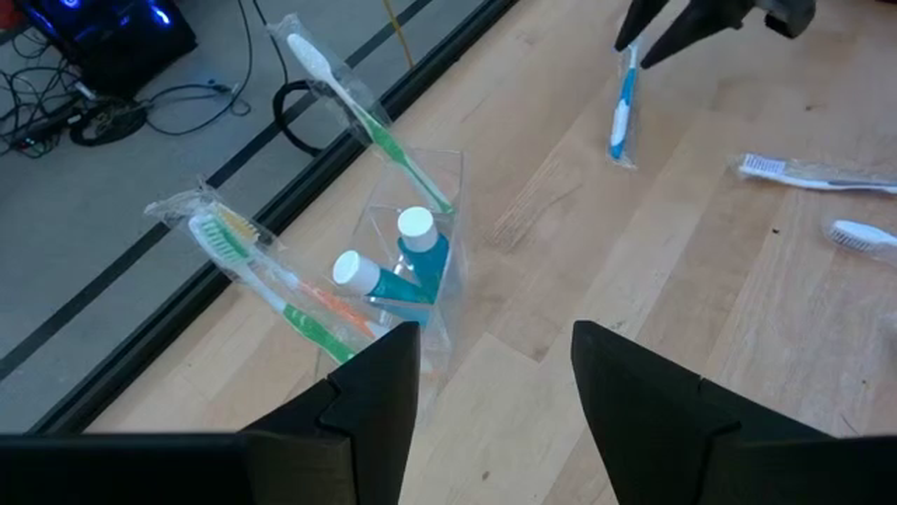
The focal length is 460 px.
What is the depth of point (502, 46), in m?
0.506
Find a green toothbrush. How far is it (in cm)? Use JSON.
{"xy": [222, 246], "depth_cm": 19.3}
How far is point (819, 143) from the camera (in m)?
0.388
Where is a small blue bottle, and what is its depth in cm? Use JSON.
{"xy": [422, 243], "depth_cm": 28.3}
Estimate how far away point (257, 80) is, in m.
1.913
